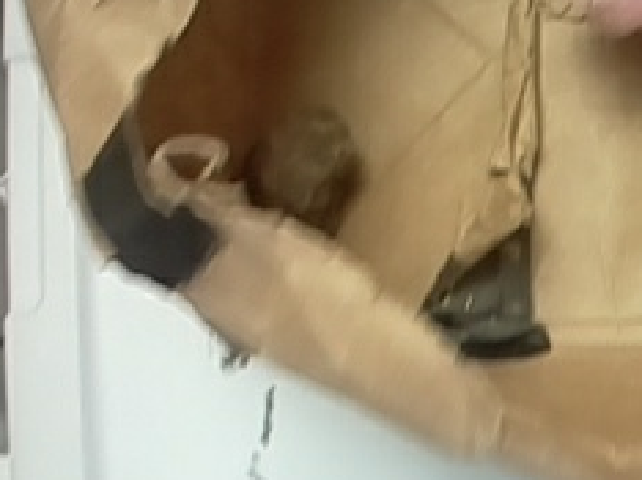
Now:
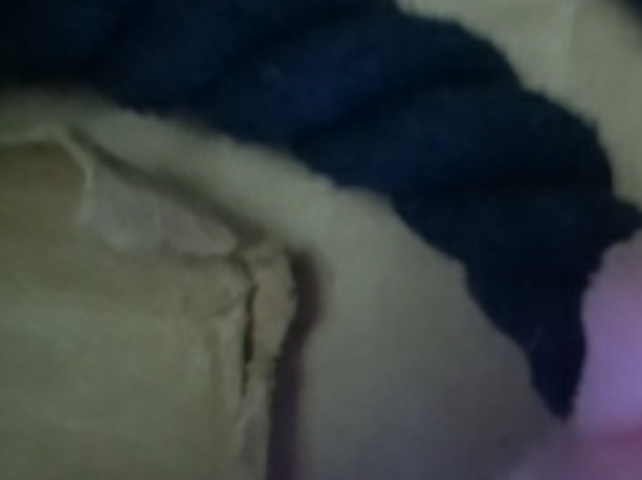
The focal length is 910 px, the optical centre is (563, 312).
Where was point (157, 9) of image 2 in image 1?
out of view
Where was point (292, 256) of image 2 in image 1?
out of view
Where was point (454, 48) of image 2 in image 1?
out of view
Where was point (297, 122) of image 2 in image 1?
out of view
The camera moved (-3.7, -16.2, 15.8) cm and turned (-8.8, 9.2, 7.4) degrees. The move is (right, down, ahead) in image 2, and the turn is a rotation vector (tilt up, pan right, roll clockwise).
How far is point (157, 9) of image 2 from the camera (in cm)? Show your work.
Match in image 1: out of view, so can't triangulate
Depth by eye ≈ 6.8 cm
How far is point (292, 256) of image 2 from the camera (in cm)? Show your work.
Match in image 1: out of view, so can't triangulate
Depth by eye ≈ 8.4 cm
